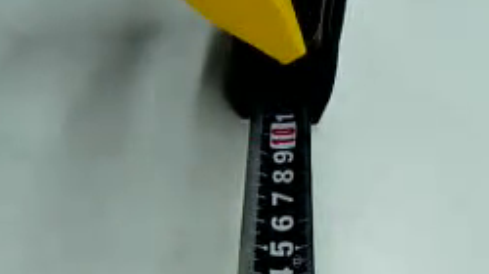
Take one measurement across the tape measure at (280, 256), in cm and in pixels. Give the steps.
Physical span: about 2.3 cm
Edges: (243, 256), (311, 256)
Span in pixels = 311 - 243 = 68 px
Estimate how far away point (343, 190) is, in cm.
16.5
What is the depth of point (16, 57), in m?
0.207
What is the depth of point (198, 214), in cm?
15.7
